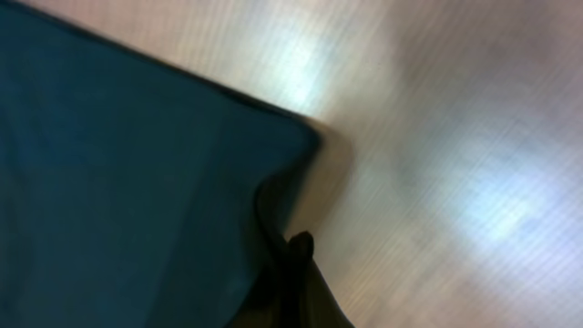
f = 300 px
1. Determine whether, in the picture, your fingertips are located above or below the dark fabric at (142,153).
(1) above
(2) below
2
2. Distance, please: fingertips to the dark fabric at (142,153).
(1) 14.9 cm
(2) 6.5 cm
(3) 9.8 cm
1
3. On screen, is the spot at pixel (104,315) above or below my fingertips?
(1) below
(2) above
1
